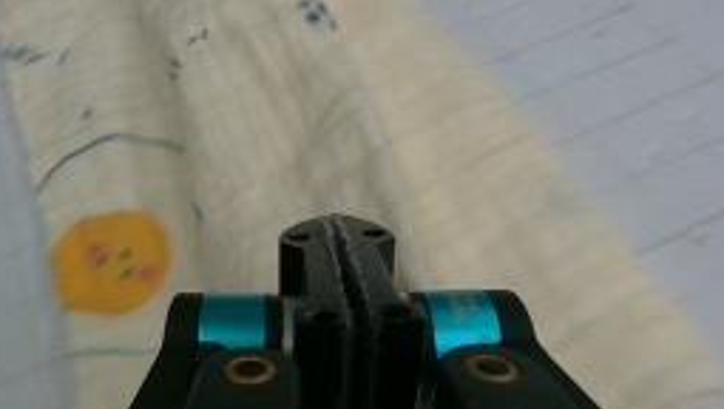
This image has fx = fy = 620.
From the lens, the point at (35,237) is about 7 in away.
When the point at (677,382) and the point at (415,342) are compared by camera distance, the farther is the point at (677,382).
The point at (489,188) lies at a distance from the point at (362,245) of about 3 in.
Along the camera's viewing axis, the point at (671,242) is 7 in out.
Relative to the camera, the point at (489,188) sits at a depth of 7 in.
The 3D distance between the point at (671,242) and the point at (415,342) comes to 5 in.
